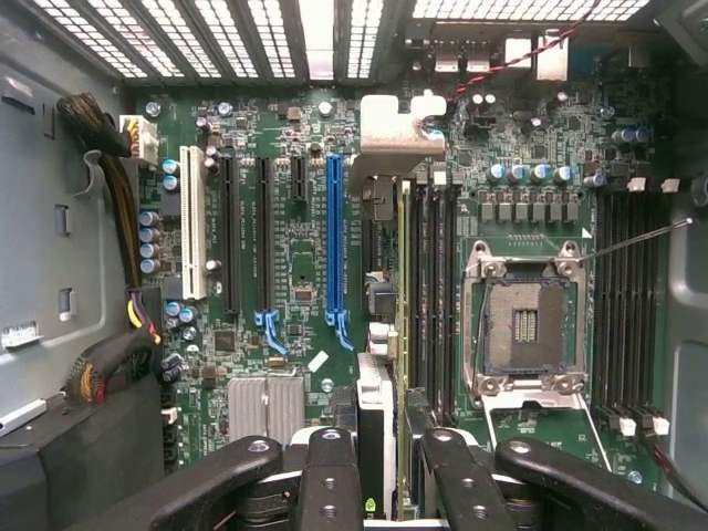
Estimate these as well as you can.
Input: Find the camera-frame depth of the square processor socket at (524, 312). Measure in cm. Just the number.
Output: 26.5
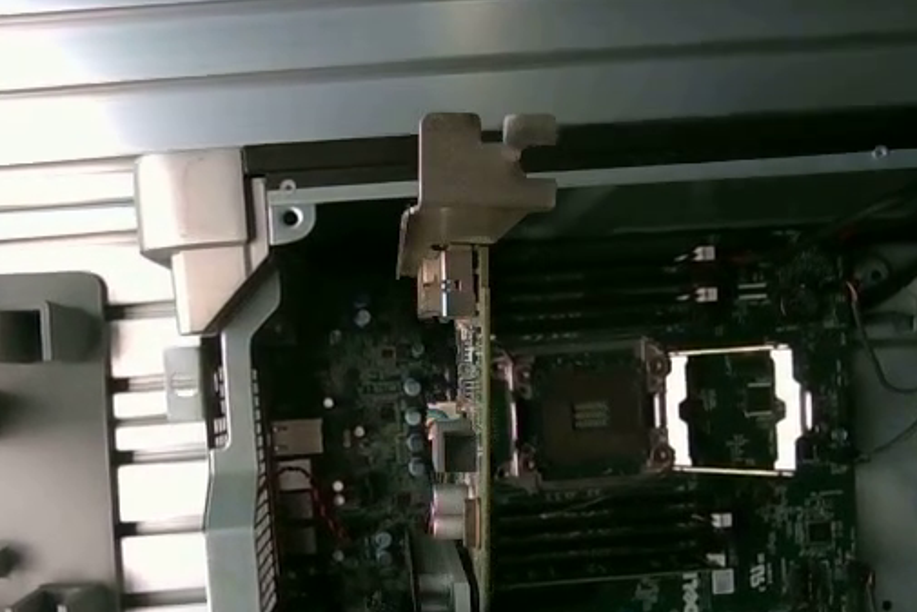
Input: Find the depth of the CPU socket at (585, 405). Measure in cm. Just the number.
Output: 37.4
